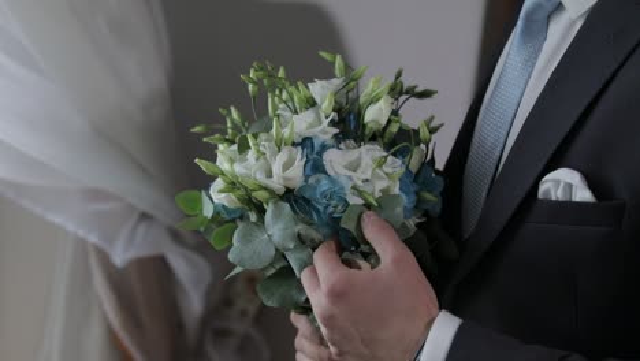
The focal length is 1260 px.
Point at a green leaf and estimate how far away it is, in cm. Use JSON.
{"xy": [282, 290], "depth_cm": 136.6}
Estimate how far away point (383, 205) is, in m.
1.303
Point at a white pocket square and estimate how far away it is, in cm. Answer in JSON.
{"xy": [565, 188], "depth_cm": 128.5}
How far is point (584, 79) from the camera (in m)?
1.292
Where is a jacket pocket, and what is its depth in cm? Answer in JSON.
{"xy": [577, 214], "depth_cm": 127.4}
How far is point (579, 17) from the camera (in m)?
1.346
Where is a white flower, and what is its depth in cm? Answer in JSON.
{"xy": [364, 170], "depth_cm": 128.7}
